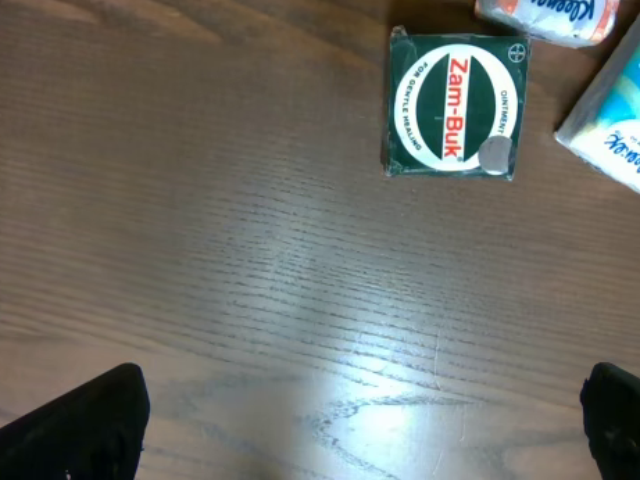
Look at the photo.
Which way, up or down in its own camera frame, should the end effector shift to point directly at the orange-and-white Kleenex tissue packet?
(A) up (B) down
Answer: A
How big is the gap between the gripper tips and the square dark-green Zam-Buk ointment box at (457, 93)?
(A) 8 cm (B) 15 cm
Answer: B
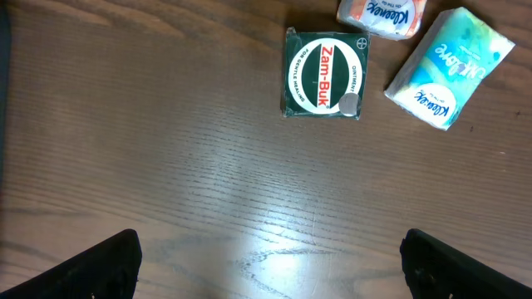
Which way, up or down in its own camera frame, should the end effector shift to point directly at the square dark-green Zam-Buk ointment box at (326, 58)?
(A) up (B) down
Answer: A
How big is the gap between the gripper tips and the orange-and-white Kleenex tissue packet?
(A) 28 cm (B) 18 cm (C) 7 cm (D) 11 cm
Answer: B
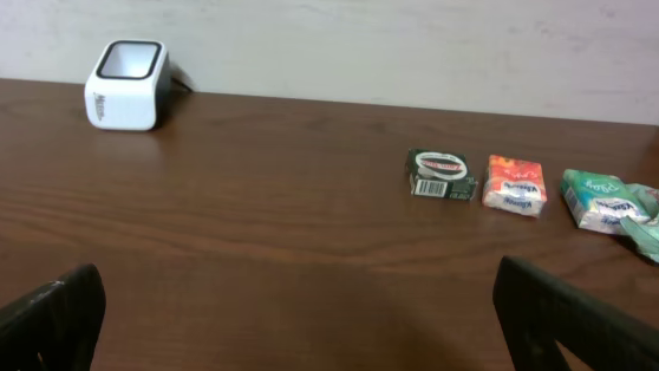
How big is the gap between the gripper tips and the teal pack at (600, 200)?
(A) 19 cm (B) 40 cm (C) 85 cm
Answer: B
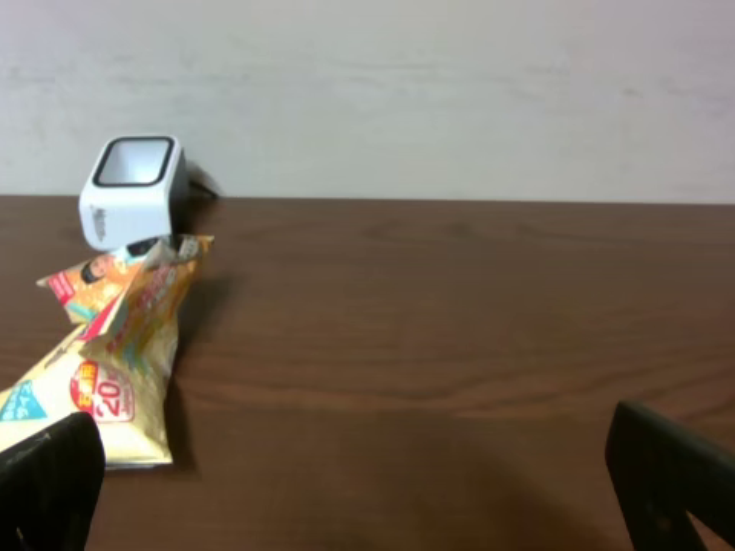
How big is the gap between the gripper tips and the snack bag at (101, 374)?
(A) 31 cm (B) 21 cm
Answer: B
